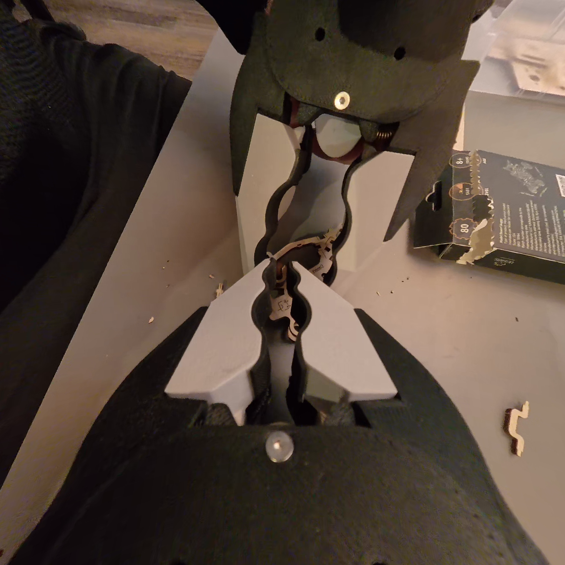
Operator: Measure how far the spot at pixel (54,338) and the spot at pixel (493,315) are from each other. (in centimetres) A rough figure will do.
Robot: Straight line: 30 cm.
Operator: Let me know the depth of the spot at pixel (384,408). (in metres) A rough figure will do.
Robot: Maybe 0.06 m.
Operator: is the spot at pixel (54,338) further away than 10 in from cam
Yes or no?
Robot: No.
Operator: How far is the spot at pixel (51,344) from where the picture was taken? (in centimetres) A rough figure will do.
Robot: 15 cm from the camera.
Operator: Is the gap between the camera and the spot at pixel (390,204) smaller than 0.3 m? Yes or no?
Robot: Yes.
